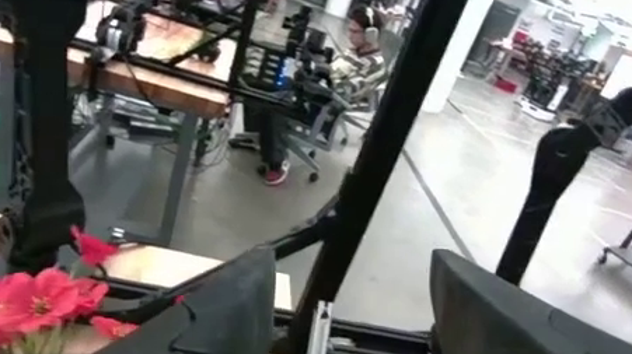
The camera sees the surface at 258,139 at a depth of 311cm.
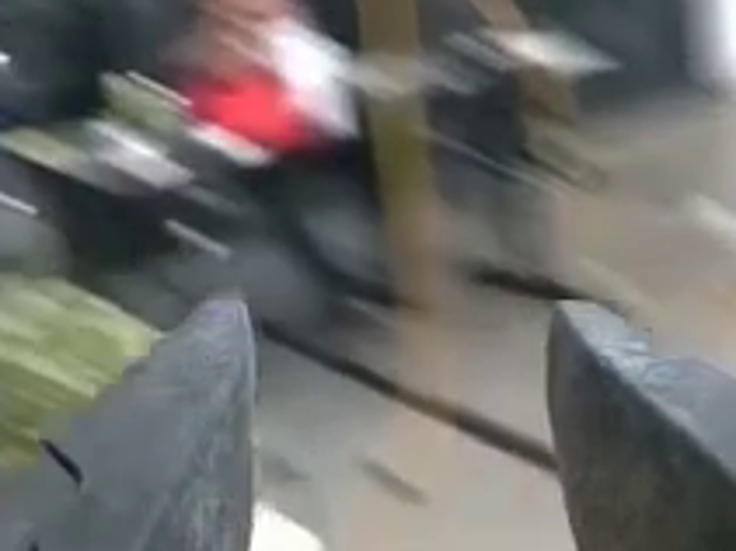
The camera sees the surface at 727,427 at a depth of 8cm.
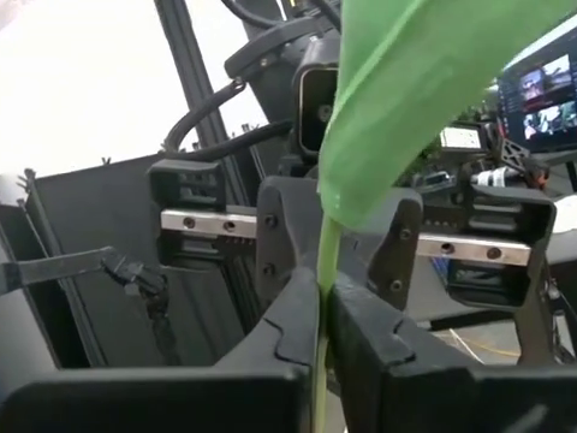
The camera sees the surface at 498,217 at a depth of 18cm.
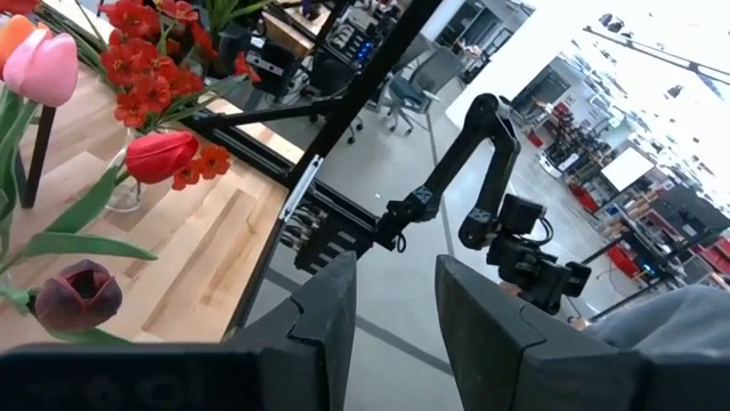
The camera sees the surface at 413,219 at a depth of 85cm.
